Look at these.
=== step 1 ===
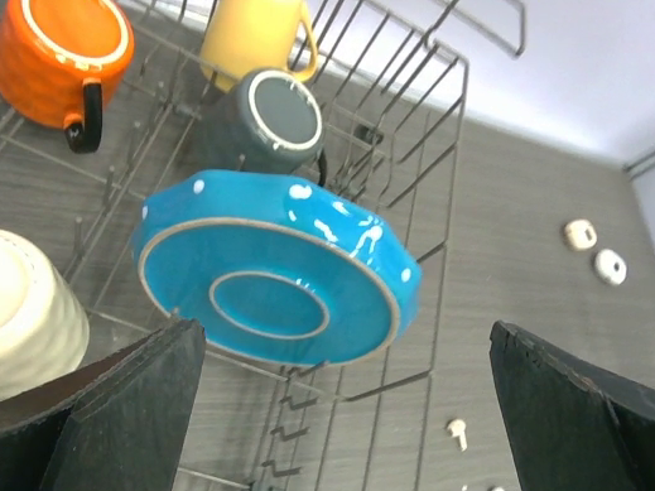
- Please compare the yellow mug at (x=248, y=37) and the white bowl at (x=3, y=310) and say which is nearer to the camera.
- the white bowl
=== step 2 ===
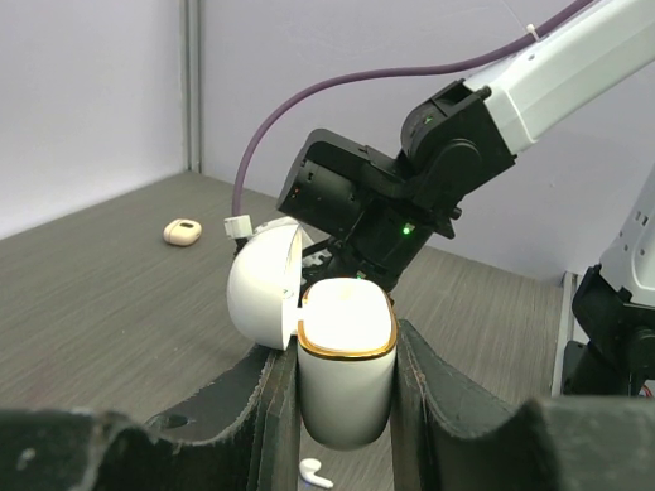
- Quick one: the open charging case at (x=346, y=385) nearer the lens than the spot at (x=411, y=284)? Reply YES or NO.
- YES
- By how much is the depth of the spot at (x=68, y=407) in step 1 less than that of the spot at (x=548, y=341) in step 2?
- 51.7 cm
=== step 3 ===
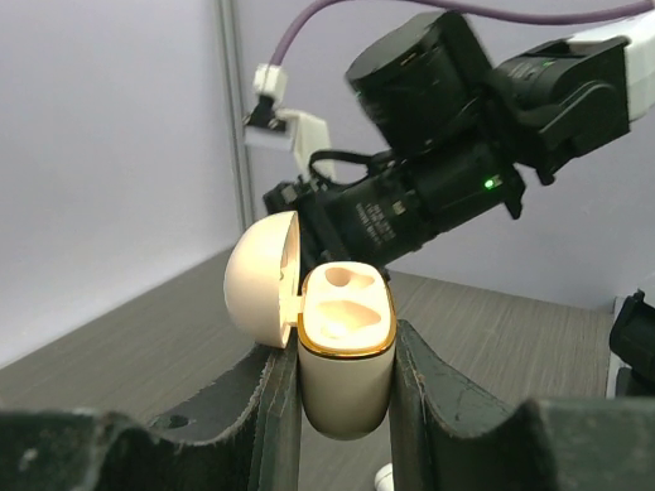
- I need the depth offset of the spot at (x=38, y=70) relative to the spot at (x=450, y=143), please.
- approx. 38.9 cm
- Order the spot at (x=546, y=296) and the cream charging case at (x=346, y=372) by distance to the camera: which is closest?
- the cream charging case at (x=346, y=372)
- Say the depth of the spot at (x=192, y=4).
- approx. 88.0 cm
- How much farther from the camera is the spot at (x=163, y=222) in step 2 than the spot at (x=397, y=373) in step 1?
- 25.5 cm
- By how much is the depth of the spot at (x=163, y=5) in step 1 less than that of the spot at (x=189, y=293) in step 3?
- 26.8 cm
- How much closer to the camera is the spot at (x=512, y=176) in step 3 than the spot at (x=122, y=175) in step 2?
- 57.2 cm
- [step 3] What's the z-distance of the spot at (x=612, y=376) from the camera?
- approx. 57.4 cm
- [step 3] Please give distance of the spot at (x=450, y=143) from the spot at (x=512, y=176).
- approx. 4.4 cm
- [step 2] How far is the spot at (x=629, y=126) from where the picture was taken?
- approx. 66.2 cm
